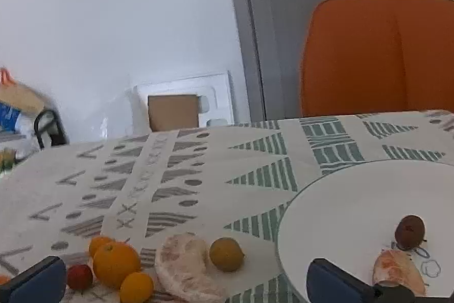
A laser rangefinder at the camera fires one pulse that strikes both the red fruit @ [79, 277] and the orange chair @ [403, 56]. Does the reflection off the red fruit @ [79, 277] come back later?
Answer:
no
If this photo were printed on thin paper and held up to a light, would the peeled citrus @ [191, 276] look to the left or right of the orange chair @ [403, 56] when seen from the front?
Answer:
left
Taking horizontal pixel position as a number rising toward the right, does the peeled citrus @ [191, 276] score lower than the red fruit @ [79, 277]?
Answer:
no
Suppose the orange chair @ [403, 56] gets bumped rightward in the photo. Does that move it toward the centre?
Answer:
no
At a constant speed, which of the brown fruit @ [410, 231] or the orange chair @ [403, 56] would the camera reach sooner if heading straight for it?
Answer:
the brown fruit
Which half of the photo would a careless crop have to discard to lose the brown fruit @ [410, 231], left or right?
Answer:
right
